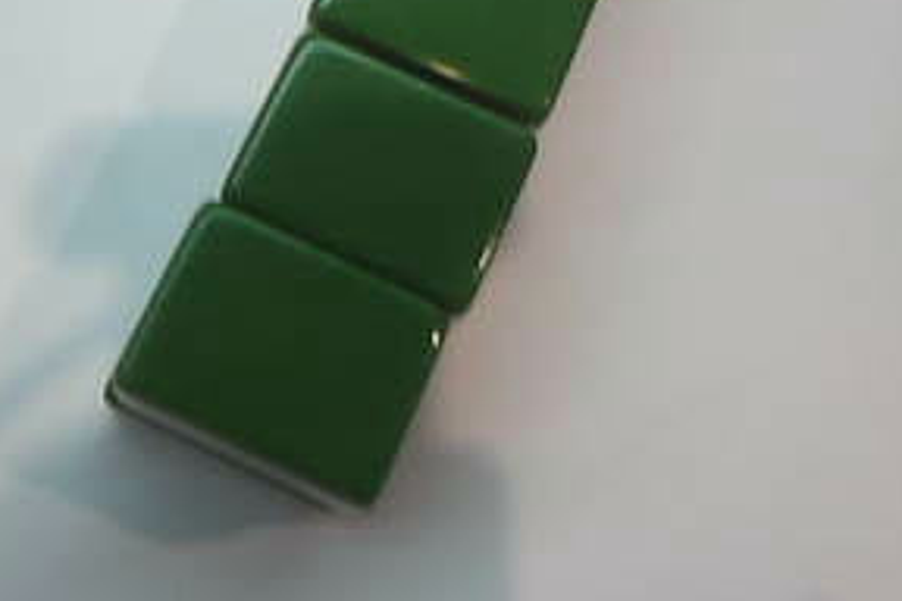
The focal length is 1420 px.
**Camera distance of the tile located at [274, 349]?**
Maybe 218 millimetres.

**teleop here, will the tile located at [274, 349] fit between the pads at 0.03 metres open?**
no

